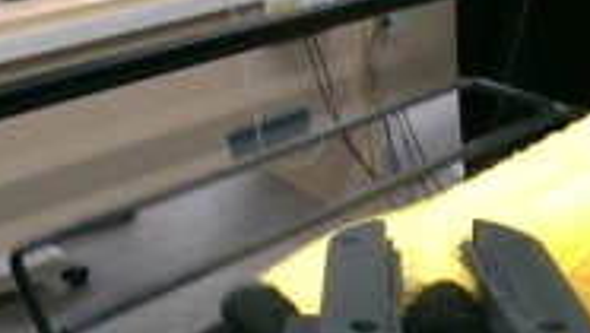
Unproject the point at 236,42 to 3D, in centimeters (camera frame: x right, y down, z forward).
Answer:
(-8.8, -18.9, 111.3)

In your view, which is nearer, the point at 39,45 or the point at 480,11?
the point at 39,45

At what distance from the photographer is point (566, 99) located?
1.52 m

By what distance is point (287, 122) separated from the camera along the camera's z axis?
162.2 cm

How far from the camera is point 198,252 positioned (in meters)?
1.88

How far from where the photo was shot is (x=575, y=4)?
4.728 ft

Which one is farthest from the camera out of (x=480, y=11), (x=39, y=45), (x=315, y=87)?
(x=315, y=87)

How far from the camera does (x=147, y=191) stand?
149.7 centimetres

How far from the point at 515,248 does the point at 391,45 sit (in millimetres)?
1628

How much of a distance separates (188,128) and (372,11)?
1.598 ft

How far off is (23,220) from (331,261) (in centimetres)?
139.2

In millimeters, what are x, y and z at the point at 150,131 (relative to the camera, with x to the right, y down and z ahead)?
(-290, -67, 1458)

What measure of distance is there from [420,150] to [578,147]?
1.84 metres

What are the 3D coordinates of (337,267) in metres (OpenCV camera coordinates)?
(0.006, 0.014, 0.093)

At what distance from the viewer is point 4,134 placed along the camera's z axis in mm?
1318

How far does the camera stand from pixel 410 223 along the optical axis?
0.11m

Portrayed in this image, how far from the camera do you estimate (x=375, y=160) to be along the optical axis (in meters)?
1.79

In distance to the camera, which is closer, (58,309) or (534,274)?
(534,274)

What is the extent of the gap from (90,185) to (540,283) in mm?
1415

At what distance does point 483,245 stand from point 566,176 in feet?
0.12

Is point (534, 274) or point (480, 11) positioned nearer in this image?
point (534, 274)

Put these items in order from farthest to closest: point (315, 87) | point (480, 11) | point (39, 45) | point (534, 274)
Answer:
point (315, 87)
point (480, 11)
point (39, 45)
point (534, 274)

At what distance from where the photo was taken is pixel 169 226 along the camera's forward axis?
2035 millimetres
